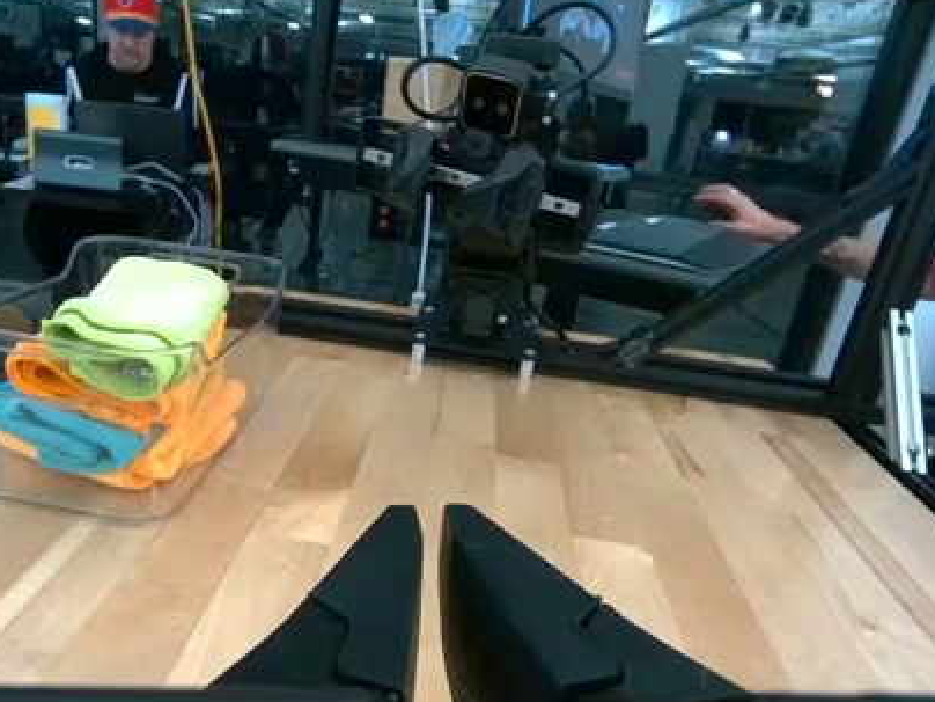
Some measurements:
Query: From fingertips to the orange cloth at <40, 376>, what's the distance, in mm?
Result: 360
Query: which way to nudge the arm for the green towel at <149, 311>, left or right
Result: left
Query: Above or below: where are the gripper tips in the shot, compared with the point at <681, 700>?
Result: above
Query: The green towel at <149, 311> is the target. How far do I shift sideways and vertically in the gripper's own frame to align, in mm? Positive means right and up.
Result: [-135, -38]
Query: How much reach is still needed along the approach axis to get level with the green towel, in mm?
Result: 331
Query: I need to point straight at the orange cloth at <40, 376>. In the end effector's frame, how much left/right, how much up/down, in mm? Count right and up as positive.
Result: [-190, -67]
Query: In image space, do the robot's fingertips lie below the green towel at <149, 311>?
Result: yes
